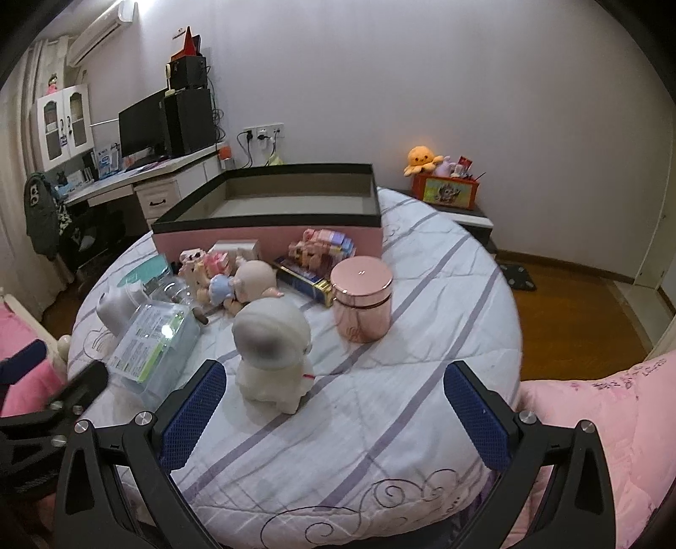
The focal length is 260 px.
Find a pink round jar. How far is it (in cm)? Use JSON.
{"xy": [360, 281], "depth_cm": 17.8}
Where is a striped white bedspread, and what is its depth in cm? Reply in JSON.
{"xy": [376, 454], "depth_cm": 12.7}
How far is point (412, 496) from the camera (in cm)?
10.8
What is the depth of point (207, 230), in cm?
26.0
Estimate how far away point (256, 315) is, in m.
0.14
